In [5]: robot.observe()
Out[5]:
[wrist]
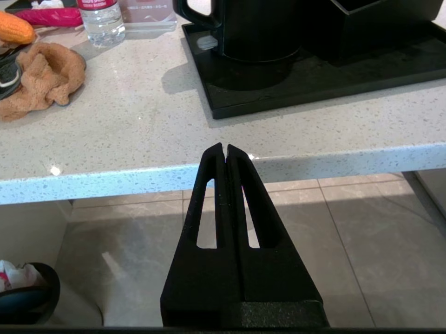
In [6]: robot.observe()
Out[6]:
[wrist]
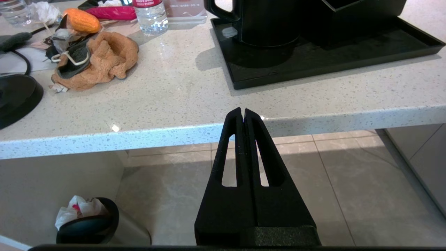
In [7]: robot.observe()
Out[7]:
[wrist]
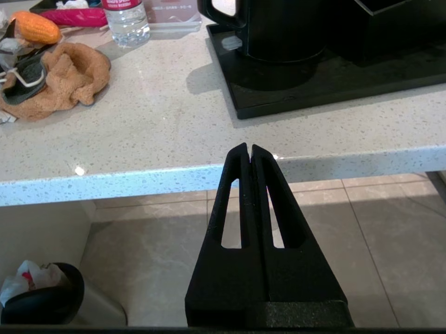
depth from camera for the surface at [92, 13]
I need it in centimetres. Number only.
56

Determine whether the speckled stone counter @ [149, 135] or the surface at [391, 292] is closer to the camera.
speckled stone counter @ [149, 135]

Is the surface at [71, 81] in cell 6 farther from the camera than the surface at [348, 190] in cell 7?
no

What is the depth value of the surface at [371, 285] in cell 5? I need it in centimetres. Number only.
108

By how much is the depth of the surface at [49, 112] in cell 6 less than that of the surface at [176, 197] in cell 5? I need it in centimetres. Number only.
96

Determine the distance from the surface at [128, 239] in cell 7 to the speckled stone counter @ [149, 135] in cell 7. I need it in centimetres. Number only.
101

